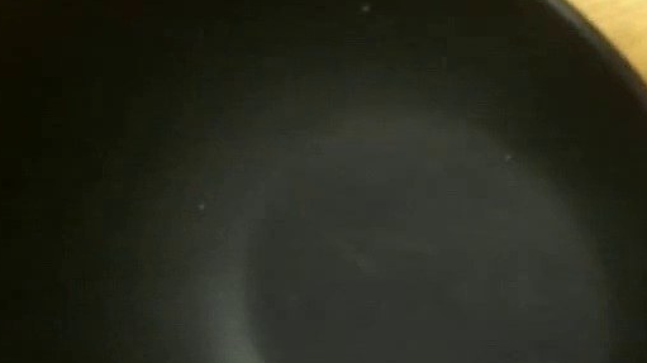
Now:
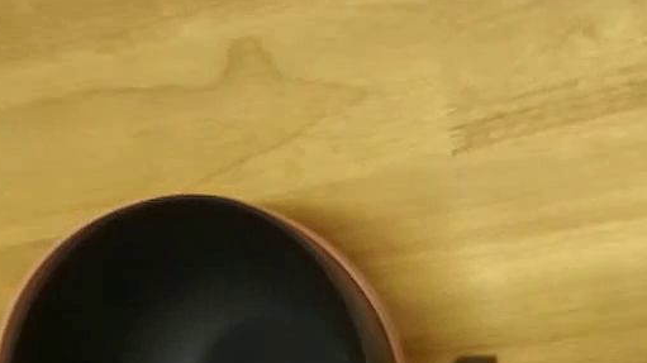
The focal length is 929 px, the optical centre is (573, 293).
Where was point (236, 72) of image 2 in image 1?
out of view
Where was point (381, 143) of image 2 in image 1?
out of view
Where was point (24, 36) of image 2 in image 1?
out of view
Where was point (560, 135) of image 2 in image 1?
out of view
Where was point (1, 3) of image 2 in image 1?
out of view
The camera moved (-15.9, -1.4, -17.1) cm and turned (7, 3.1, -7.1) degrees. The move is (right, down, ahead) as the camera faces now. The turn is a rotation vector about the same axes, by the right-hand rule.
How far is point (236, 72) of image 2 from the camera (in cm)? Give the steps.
Match in image 1: out of view, so can't triangulate
Depth ≈ 42.1 cm
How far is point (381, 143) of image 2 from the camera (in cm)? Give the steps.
Match in image 1: out of view, so can't triangulate
Depth ≈ 41.9 cm
